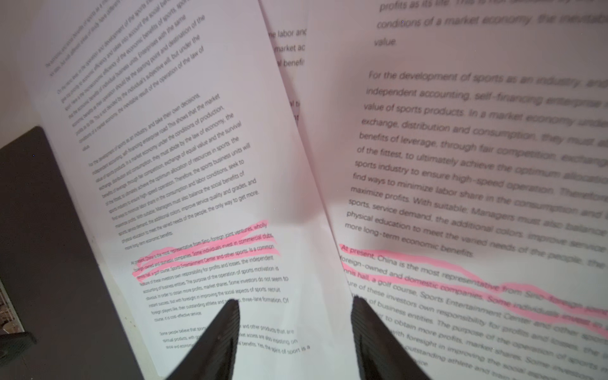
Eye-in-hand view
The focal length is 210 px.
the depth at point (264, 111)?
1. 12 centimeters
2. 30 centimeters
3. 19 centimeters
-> 1
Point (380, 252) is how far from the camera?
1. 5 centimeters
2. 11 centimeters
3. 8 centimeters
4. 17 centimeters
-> 2
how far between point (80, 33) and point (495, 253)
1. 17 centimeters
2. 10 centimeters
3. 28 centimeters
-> 3
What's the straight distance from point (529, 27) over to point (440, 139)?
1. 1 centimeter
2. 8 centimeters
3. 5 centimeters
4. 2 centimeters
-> 3
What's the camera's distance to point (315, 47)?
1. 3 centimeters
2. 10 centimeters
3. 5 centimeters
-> 2
